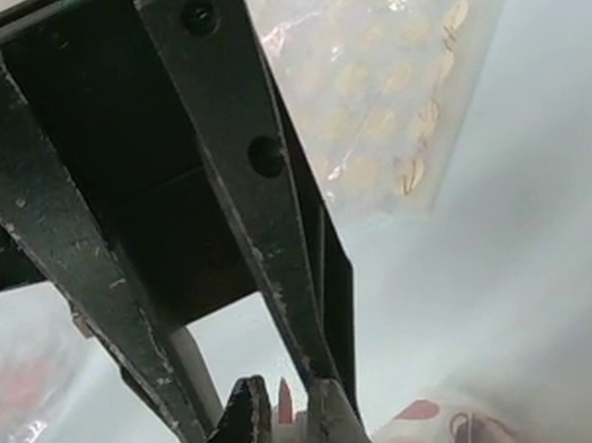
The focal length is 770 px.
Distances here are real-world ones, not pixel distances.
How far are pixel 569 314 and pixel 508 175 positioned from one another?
10.4 cm

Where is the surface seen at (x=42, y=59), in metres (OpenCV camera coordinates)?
(-0.053, -0.034, 0.162)

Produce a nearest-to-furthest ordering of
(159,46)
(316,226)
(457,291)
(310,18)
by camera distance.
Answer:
1. (159,46)
2. (316,226)
3. (457,291)
4. (310,18)

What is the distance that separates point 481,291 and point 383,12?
263 mm

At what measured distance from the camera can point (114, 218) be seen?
7.23 inches

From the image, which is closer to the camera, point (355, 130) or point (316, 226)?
point (316, 226)

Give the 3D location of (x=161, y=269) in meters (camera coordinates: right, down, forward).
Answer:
(-0.035, 0.013, 0.196)

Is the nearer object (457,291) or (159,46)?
(159,46)

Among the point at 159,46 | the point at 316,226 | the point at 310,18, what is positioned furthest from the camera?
the point at 310,18

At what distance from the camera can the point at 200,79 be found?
0.525ft

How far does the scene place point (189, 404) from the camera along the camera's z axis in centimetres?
16.5

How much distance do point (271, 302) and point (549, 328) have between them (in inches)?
11.58

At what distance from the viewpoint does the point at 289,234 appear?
167mm

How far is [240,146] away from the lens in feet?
0.538

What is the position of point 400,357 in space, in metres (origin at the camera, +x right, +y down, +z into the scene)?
(0.065, 0.086, 0.464)

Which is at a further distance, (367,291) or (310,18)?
(310,18)

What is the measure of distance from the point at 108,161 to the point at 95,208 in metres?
0.012

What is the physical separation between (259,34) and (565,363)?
16.07 inches

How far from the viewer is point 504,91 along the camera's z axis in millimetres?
511

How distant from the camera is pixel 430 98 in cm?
54.4

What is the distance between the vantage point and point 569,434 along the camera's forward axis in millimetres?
386

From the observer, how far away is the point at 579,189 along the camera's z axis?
17.59 inches
